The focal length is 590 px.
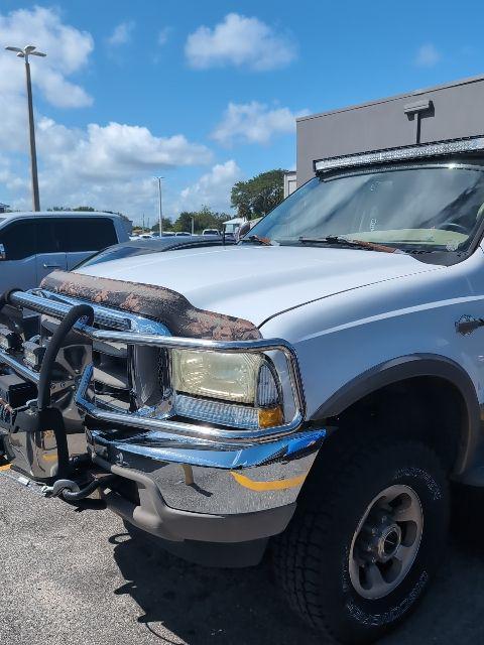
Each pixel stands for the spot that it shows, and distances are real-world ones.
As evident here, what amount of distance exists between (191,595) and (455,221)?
228 centimetres

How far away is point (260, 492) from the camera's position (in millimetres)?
2002

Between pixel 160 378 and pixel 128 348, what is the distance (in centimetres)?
18

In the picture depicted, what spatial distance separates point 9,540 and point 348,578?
202cm

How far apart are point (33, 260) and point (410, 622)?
8.45 metres

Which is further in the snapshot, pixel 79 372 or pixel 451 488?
pixel 451 488

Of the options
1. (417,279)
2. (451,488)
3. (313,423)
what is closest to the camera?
(313,423)

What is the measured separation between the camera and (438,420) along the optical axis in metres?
2.66

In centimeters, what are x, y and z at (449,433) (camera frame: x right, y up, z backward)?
(94, -51, -268)

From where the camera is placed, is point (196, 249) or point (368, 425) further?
point (196, 249)

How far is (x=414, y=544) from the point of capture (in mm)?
2611

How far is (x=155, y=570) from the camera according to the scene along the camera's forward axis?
306 centimetres

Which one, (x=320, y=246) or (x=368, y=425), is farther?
(x=320, y=246)

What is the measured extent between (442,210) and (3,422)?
2410 millimetres

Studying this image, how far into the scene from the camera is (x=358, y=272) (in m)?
2.56

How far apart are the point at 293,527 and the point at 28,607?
140cm

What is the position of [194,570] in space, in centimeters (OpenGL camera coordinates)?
(-25, -129, -306)

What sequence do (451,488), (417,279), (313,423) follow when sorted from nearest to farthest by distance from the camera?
(313,423) < (417,279) < (451,488)

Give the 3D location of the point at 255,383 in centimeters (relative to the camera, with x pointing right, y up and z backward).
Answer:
(5, -21, -204)

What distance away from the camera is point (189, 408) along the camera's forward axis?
2.14 meters

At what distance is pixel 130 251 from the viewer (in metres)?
8.01

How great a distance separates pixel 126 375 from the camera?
7.82 ft

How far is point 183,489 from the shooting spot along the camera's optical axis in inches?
80.6
